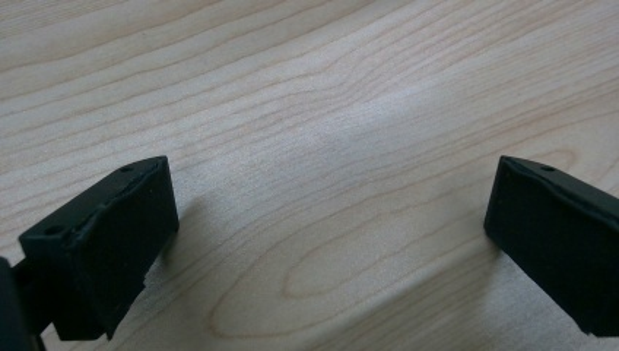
- Is the spot at pixel x=177, y=92 further away from the camera than the spot at pixel x=254, y=325? Reply YES or NO.
- YES
- How far is the spot at pixel x=224, y=215 from where the picture was taken?
- 3.9 inches
- Compute the depth of the spot at pixel x=81, y=103 in camera coordinates.
- 4.4 inches
